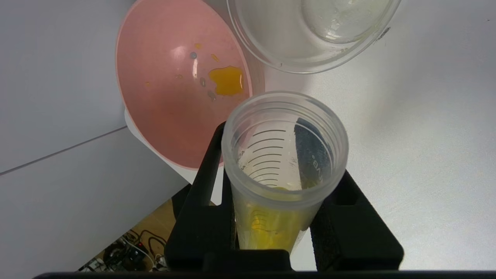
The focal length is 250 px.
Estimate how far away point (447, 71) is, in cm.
17.8
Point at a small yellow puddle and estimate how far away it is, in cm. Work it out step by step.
Pixel: (227, 80)
Edge pixels: (224, 67), (230, 95)
Size in pixels = √((230 - 224)² + (95 - 67)²) = 29 px
True size ≈ 2.9 cm
Depth = focal length · true size / size in pixels = 250 · 2.9 / 29 = 25.0 cm
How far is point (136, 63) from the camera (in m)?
0.245
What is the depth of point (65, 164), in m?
0.350
